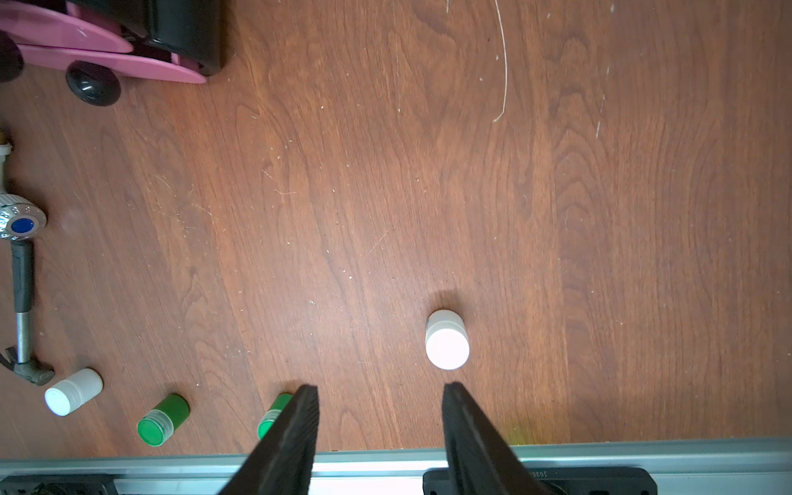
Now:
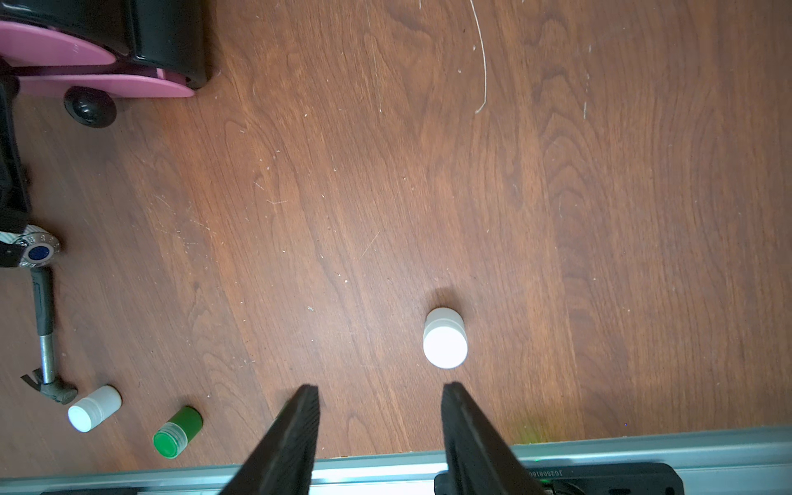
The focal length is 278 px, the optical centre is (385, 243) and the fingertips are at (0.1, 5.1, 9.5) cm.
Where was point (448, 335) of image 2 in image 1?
[452, 337]
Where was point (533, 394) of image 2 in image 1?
[525, 398]
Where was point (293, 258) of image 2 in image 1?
[298, 251]
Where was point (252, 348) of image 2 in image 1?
[247, 339]
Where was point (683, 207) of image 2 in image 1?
[680, 230]
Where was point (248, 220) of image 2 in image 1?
[254, 208]
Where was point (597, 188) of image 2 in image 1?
[602, 205]
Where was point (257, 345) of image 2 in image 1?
[253, 336]
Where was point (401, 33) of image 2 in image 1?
[426, 35]
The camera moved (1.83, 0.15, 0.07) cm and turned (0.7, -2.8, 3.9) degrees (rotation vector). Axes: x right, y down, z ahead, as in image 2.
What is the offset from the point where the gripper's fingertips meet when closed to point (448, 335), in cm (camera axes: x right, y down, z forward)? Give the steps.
In image 1: (452, 337)
Lens distortion: small
Corrected for the turn = (452, 337) rotated by (-0.7, 2.8, -3.9) degrees = (473, 337)
Shift in x = 473 - 448 = 25 px
Pixels from centre = 473 - 385 = 88 px
Depth = (focal length * move right - pixels from centre * move ahead) / shift = (278 * 1.83 - 88 * 0.07) / 25 = (508.74 - 6.16) / 25 = 502.58 / 25 = 20.1 cm
Right of the camera: about 4.6 cm
Down from the camera: about 6.2 cm
Offset = (right, down, depth) - fingertips = (4.6, 6.2, 20.1) - (0.1, 5.1, 9.5) = (4.5, 1.1, 10.6) cm
Would the fingertips close on that exact spot? no
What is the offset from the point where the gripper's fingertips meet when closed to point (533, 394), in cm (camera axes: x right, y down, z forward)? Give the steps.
In image 1: (525, 398)
Lens distortion: small
Corrected for the turn = (525, 398) rotated by (-0.7, 2.8, -3.9) degrees = (554, 396)
Shift in x = 554 - 533 = 21 px
Pixels from centre = 554 - 385 = 169 px
Depth = (focal length * move right - pixels from centre * move ahead) / shift = (278 * 1.83 - 169 * 0.07) / 21 = (508.74 - 11.83) / 21 = 496.91 / 21 = 23.7 cm
Right of the camera: about 12.7 cm
Down from the camera: about 12.0 cm
Offset = (right, down, depth) - fingertips = (12.7, 12.0, 23.7) - (0.1, 5.1, 9.5) = (12.6, 6.9, 14.2) cm
Would the fingertips close on that exact spot? no
